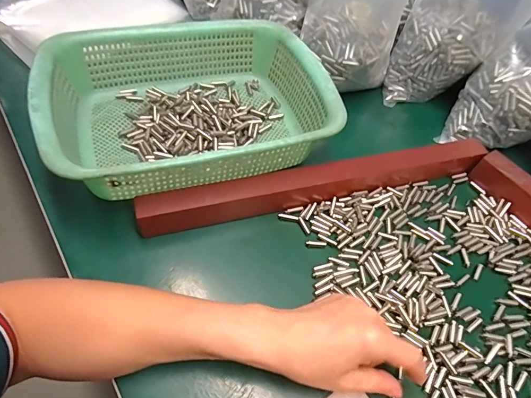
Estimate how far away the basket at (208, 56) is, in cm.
40.4
